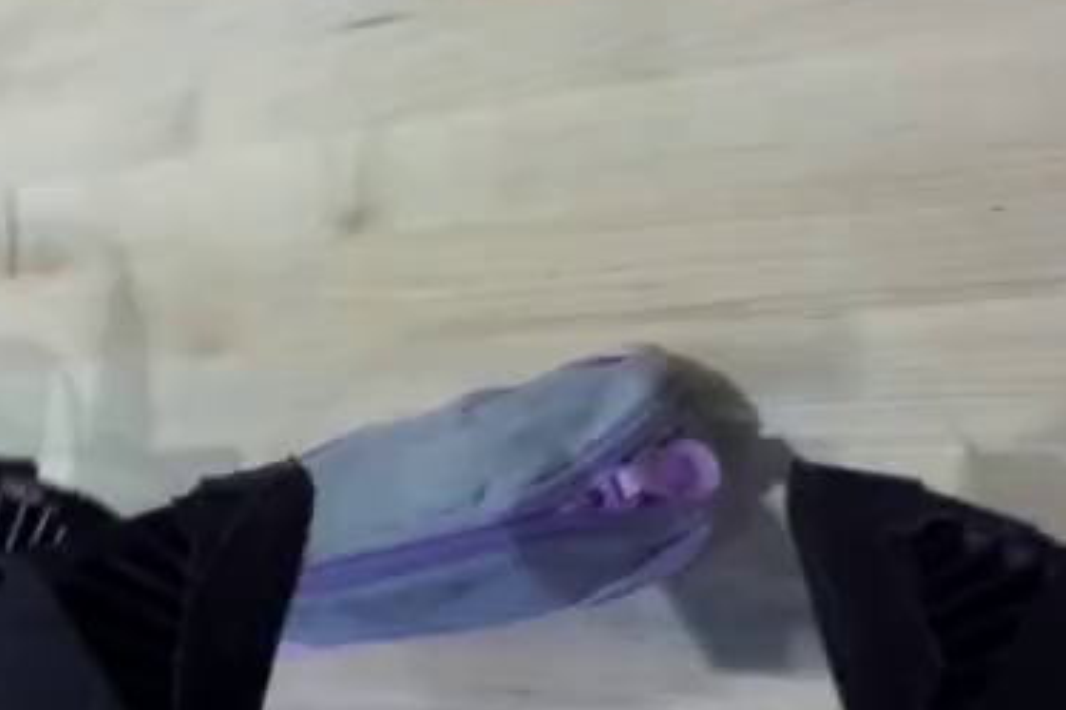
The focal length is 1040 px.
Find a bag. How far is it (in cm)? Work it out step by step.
Pixel: (514, 503)
Edge pixels: (458, 404), (522, 617)
Apparent size = √((522 − 458)² + (617 − 404)²) = 222 px
True size ≈ 7.2 cm
Depth = focal length × true size ÷ apparent size = 1040 × 7.2 ÷ 222 = 33.7 cm
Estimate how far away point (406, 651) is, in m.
0.413
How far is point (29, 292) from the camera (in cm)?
50.6
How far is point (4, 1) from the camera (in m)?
0.525
